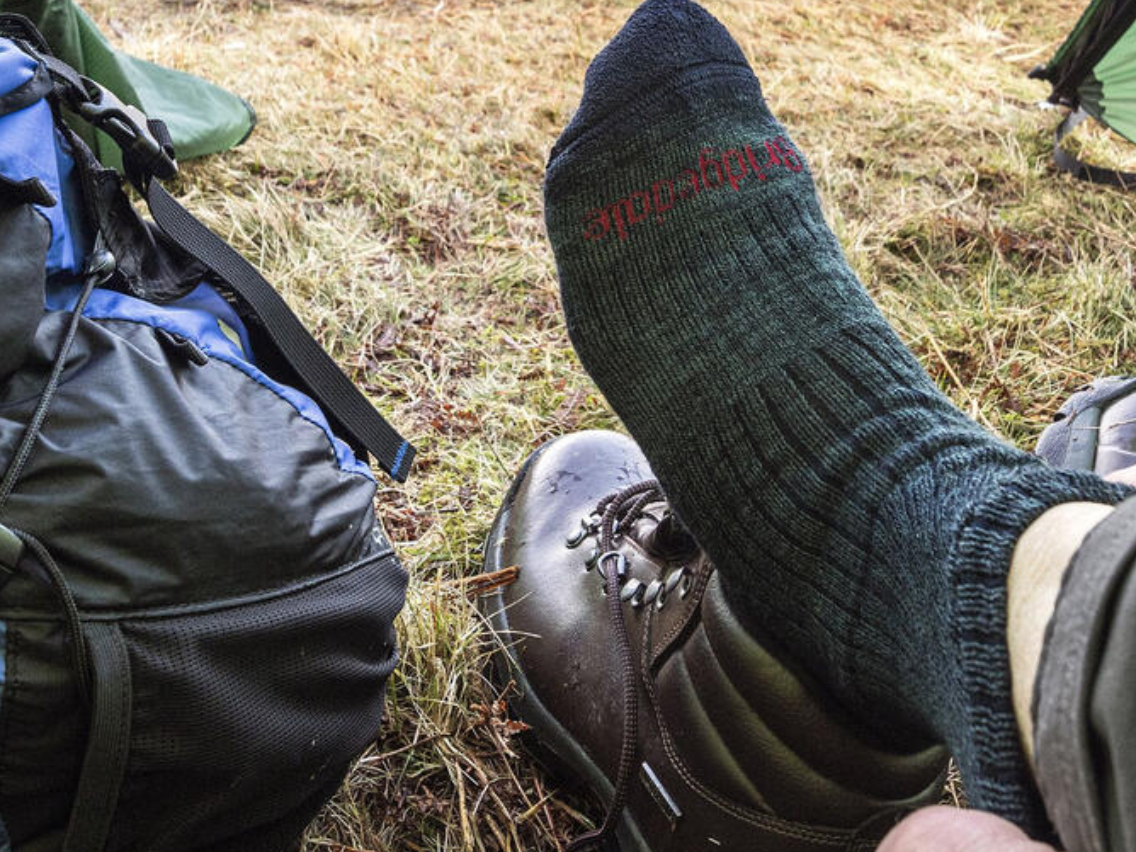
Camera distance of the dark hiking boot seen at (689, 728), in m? 0.52 metres
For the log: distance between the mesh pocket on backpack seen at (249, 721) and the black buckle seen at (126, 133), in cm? 25 centimetres
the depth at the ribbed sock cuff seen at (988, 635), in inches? 15 inches
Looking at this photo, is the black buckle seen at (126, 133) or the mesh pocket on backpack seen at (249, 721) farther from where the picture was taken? the black buckle
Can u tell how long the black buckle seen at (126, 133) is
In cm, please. 5 centimetres
